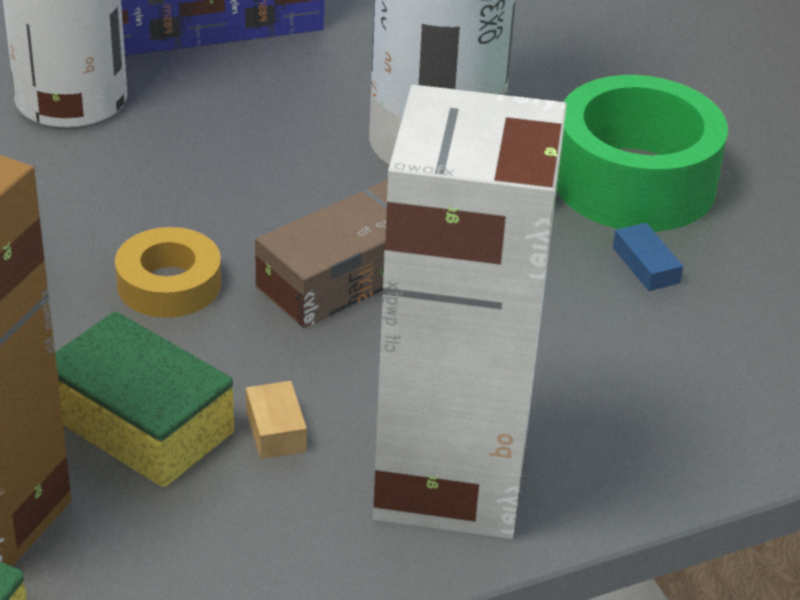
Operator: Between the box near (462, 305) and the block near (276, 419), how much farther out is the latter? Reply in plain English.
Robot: Relative to the camera, the block near (276, 419) is deeper than the box near (462, 305) by 12.8 cm.
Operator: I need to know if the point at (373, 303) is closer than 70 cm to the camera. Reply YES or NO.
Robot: NO
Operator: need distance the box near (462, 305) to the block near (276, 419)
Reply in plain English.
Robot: Measured point to point, the box near (462, 305) and the block near (276, 419) are 17.0 cm apart.
